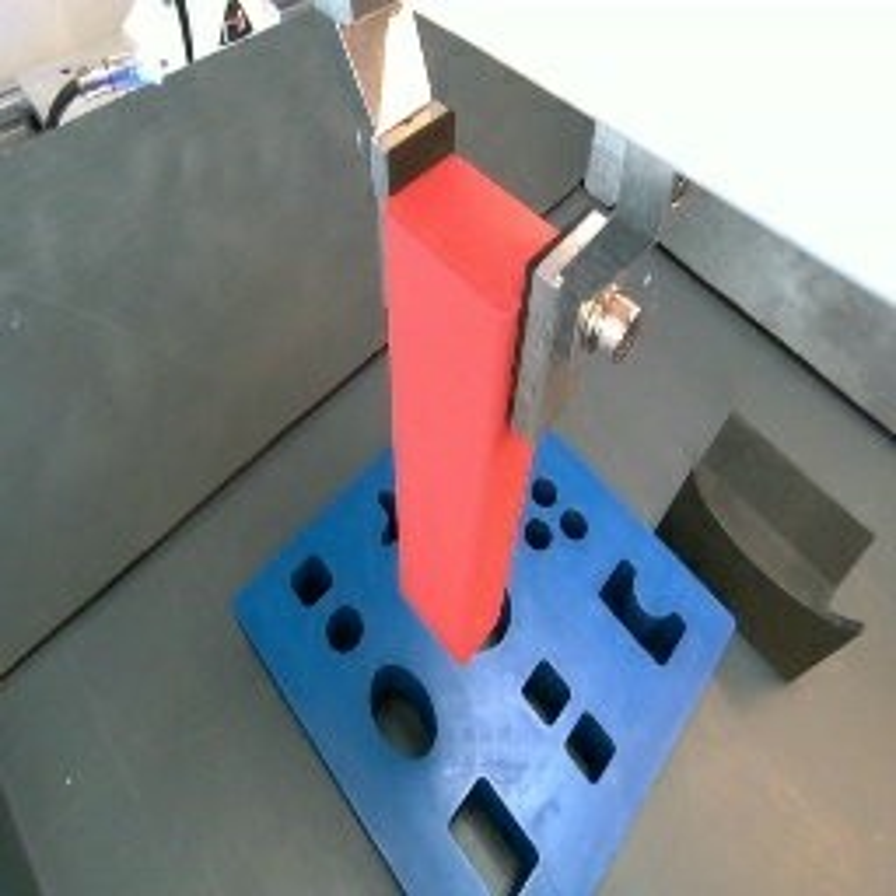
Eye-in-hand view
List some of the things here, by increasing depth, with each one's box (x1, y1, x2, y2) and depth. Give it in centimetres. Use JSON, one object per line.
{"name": "blue board with holes", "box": [234, 434, 732, 896], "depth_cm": 30.4}
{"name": "dark gray curved block", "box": [658, 416, 875, 682], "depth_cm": 42.8}

